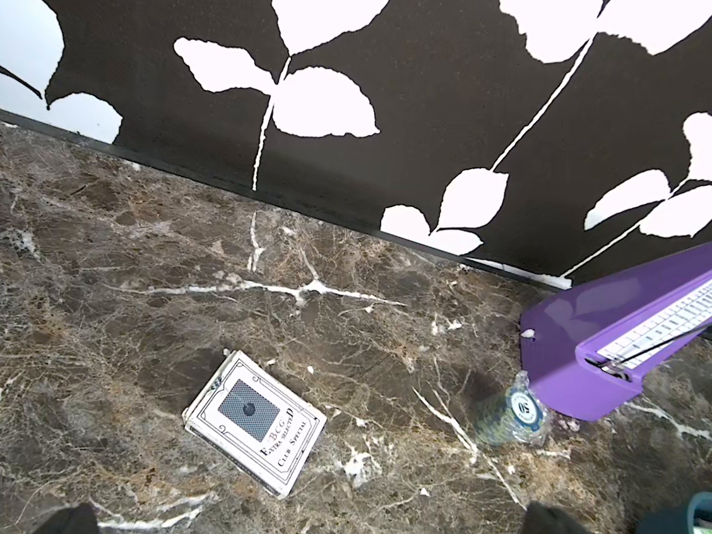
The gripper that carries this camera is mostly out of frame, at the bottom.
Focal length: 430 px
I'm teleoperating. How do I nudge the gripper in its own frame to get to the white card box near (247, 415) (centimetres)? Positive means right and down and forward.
[-5.4, 13.9, 18.4]
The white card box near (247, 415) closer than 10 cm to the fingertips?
No
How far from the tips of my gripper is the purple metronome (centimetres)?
40.8
